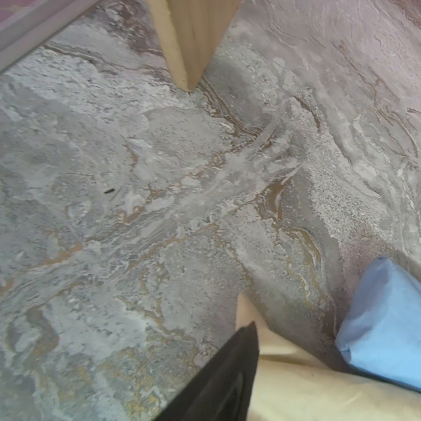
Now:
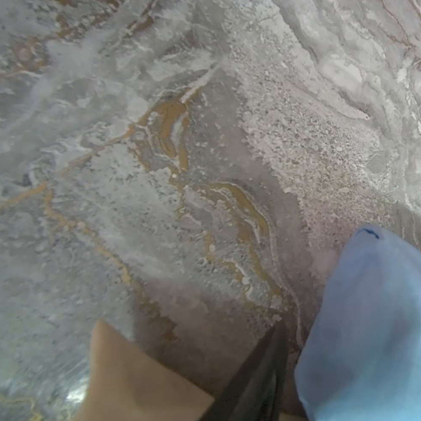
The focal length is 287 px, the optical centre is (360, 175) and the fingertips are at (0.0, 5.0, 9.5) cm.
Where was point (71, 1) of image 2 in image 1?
[237, 135]
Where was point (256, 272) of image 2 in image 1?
[312, 283]
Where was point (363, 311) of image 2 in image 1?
[377, 294]
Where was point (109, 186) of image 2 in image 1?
[243, 226]
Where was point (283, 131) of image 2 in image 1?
[331, 201]
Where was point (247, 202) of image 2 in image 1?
[310, 241]
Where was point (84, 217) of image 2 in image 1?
[230, 241]
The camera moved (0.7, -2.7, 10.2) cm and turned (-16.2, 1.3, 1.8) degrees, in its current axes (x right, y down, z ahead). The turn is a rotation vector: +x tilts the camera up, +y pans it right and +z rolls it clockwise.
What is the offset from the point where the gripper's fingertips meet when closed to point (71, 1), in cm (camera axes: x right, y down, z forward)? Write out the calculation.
Same point in image 1: (237, 135)
Lens distortion: small
With the camera's turn undone = (237, 135) rotated by (16.2, -1.3, -1.8) degrees = (216, 50)
Disparity in x = 216 − 71 = 145 px
Pixels from centre = 216 − 360 = -144 px
Depth = (focal length × move right − pixels from centre × move ahead) ÷ disparity = (287 × 0.7 − (-144) × 10.2) ÷ 145 = (200.9 − (-1468.8)) ÷ 145 = 1669.7 ÷ 145 = 11.5 cm
Right of the camera ≈ -11.6 cm
Down from the camera ≈ -6.6 cm
Offset = (right, down, depth) − fingertips = (-11.6, -6.6, 11.5) − (0.0, 5.0, 9.5) = (-11.6, -11.6, 2.0) cm
Between the fingers? no
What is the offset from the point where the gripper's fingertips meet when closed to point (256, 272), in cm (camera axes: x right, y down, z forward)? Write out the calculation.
Same point in image 1: (312, 283)
Lens distortion: small
With the camera's turn undone = (312, 283) rotated by (16.2, -1.3, -1.8) degrees = (310, 199)
Disparity in y = 199 − 272 = -73 px
Pixels from centre = 199 − 175 = 24 px
Depth = (focal length × move down − pixels from centre × move ahead) ÷ disparity = (287 × (-2.7) − 24 × 10.2) ÷ (-73) = (-774.9 − 244.8) ÷ (-73) = -1019.7 ÷ (-73) = 14.0 cm
Right of the camera ≈ -5.1 cm
Down from the camera ≈ 4.4 cm
Offset = (right, down, depth) − fingertips = (-5.1, 4.4, 14.0) − (0.0, 5.0, 9.5) = (-5.1, -0.6, 4.5) cm
Between the fingers? no
